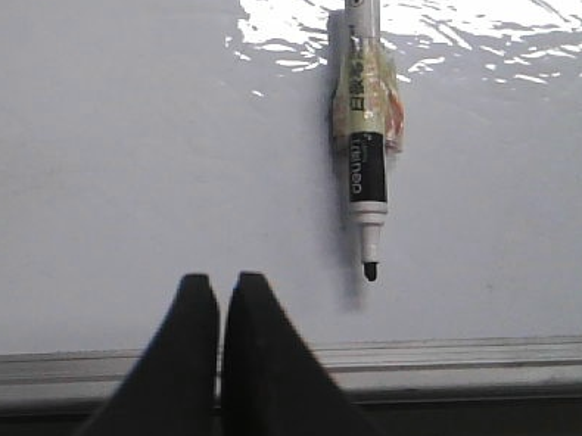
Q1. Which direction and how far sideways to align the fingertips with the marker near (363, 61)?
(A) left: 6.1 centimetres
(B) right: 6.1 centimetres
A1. B

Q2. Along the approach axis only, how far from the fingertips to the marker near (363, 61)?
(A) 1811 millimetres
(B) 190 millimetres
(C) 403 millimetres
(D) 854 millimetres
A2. B

